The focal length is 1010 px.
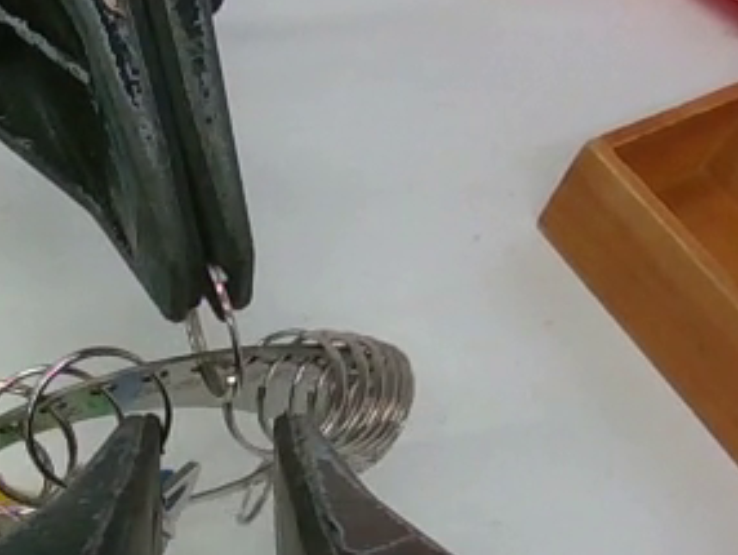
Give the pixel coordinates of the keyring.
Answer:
(184, 380)

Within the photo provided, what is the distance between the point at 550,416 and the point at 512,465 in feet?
0.084

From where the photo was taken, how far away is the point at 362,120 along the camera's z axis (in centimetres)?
41.6

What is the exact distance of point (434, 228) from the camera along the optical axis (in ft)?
1.284

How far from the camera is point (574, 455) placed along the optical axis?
1.138ft

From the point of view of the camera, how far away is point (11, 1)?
0.157 m

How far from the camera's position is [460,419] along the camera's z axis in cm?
34.4

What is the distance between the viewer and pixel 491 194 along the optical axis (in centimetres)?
40.9

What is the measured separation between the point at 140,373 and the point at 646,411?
253 millimetres

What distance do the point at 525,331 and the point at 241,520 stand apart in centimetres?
12.9

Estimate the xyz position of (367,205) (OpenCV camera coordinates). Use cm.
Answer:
(-0.1, -2.7, 38.9)

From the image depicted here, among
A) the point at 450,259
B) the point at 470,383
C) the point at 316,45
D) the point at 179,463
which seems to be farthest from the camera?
the point at 316,45

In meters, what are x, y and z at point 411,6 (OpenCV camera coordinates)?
(0.018, -0.122, 0.465)

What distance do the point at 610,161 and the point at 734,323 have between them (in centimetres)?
6.8

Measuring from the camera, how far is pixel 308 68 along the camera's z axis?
426mm

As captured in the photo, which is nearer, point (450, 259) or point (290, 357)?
point (290, 357)

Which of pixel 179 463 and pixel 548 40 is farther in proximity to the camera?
pixel 548 40

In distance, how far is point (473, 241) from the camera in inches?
15.42
